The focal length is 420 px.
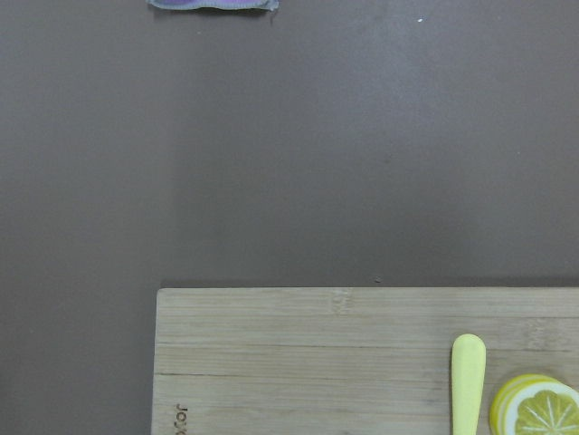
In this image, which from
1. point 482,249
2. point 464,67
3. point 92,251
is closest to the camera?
point 482,249

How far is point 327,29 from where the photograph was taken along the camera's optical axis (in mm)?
357

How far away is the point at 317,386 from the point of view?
0.303 meters

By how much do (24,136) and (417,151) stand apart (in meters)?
0.350

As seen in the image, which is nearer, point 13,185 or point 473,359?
point 473,359

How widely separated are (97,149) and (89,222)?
65 mm

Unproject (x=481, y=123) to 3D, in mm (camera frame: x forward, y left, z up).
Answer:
(329, -150, 73)

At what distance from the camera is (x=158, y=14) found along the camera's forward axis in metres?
0.381

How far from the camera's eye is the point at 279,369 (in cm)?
30.8

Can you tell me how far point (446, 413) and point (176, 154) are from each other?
0.949 feet

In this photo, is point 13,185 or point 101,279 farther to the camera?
point 13,185

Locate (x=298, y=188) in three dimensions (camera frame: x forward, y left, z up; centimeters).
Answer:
(34.3, -0.6, 2.2)

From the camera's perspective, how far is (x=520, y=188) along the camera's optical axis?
318 mm

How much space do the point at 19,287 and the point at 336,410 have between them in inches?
11.37

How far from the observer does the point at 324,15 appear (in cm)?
35.9

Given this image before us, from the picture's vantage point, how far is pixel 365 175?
0.337m

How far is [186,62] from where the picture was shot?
37.1 centimetres

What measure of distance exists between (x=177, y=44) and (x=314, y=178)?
0.575 ft

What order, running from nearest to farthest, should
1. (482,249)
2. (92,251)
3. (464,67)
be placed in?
1. (482,249)
2. (464,67)
3. (92,251)

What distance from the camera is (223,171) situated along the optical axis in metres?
0.354

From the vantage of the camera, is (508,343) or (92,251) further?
(92,251)

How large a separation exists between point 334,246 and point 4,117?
329 millimetres

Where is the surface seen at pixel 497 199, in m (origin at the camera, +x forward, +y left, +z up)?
(0.320, -0.158, 0.012)
